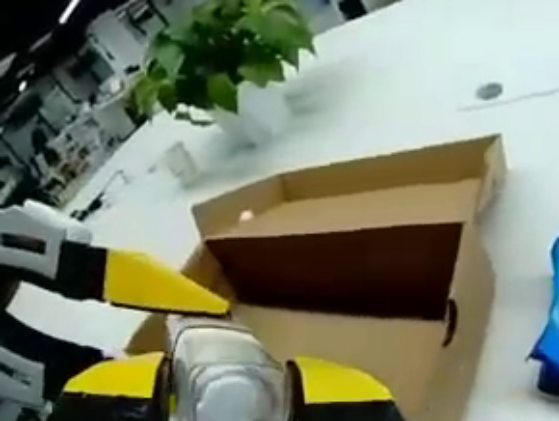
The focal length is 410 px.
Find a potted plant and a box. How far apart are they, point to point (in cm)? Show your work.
Potted plant: at (216, 62), depth ≈ 69.1 cm
Box: at (353, 261), depth ≈ 31.7 cm
Difference across the image ≈ 28.3 cm
Depth difference = 69.1 − 31.7 = 37.4 cm
Total distance = √(difference across the image² + depth difference²) = √(28.3² + 37.4²) = 46.9 cm
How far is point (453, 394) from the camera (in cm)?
18.6
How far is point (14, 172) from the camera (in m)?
5.675
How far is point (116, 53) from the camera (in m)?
6.107
